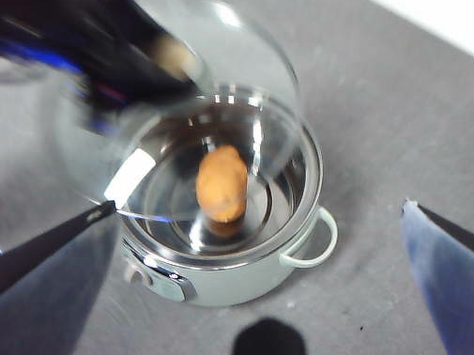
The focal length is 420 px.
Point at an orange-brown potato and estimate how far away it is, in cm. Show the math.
Position in the image: (222, 183)
Endpoints: (221, 146), (221, 222)
Apparent span = 222 - 146 = 76 px
Actual span ≈ 9.1 cm
Distance from the camera = focal length · actual span / apparent span = 420 · 9.1 / 76 = 50.3 cm
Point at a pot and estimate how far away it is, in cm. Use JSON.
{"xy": [237, 280], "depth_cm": 42.9}
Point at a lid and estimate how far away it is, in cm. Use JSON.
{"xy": [237, 63], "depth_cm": 75.9}
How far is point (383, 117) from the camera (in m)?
0.694
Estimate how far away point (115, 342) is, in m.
0.485
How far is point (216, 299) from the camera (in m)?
0.461
